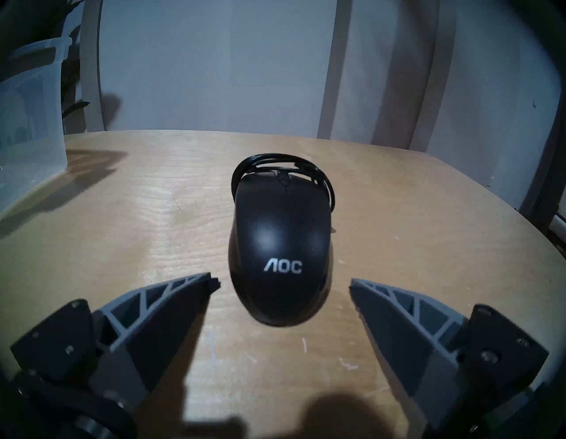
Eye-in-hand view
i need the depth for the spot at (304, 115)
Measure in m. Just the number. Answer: 1.151
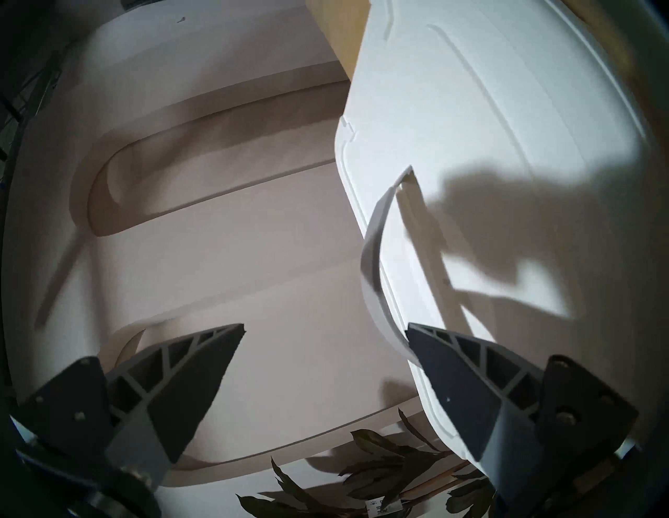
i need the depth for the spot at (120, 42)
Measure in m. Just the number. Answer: 1.560
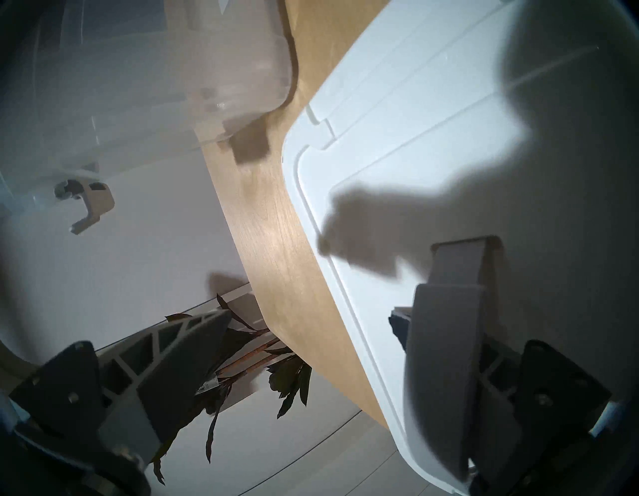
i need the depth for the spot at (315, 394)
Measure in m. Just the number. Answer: 1.550
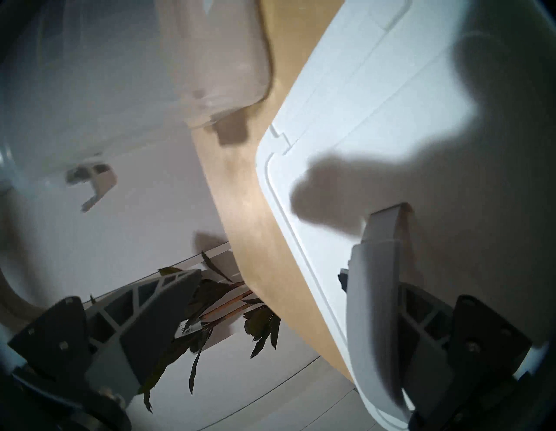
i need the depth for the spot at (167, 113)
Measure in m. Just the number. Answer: 0.118
